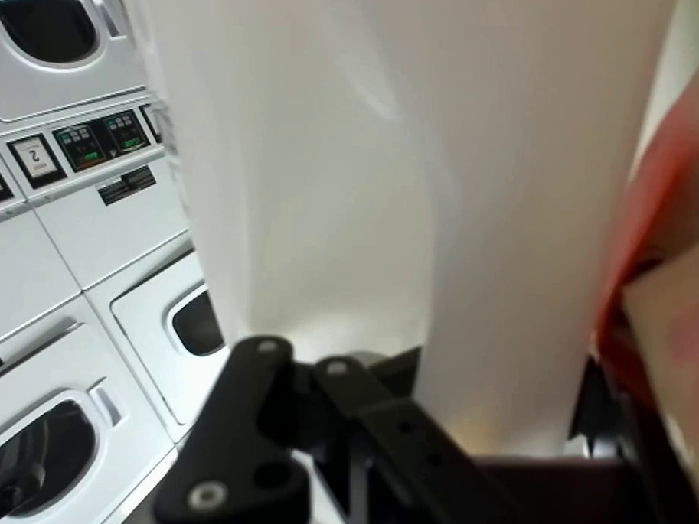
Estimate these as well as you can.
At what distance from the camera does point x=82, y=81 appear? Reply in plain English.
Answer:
Estimated at 1.69m.
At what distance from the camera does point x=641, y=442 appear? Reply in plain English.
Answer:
Estimated at 0.09m.
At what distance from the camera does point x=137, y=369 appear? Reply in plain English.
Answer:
Estimated at 1.72m.
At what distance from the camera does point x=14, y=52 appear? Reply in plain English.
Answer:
Estimated at 1.54m.
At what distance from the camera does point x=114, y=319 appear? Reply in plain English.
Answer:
Estimated at 1.68m.
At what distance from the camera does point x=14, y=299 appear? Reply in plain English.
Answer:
Estimated at 1.46m.
